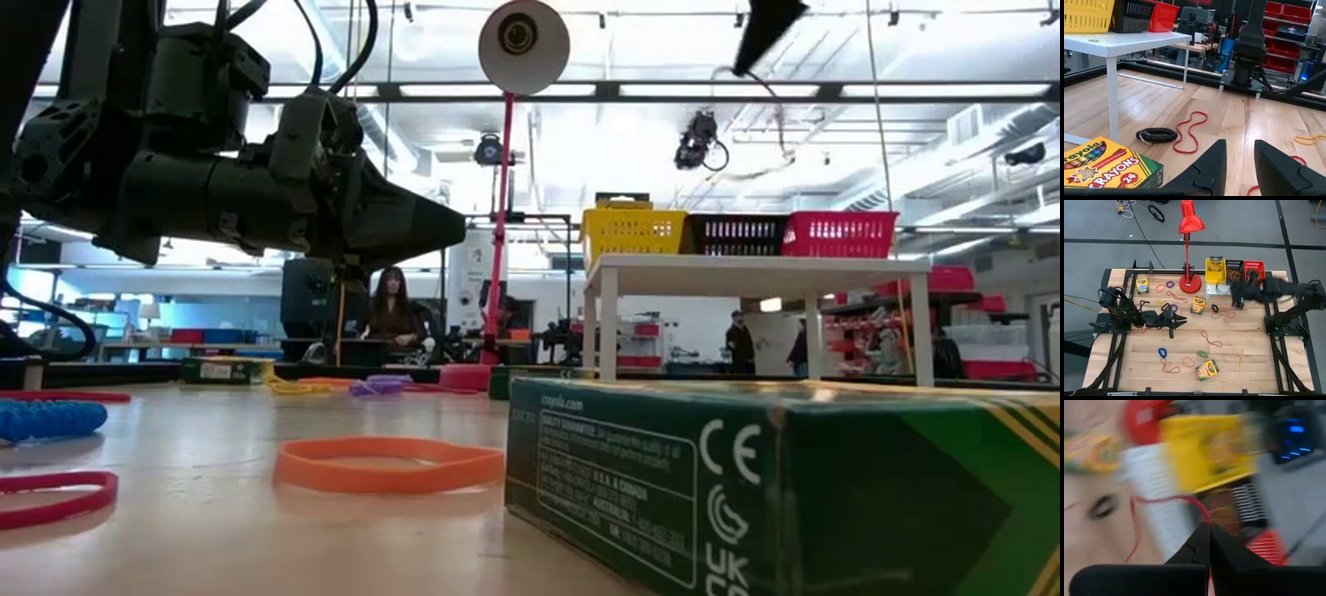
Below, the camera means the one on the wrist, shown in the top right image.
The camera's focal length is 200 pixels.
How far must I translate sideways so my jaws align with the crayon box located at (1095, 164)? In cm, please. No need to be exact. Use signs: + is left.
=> 14
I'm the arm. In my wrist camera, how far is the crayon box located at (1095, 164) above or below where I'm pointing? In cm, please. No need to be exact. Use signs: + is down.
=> 6
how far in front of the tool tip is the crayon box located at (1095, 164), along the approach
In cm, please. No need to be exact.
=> 8
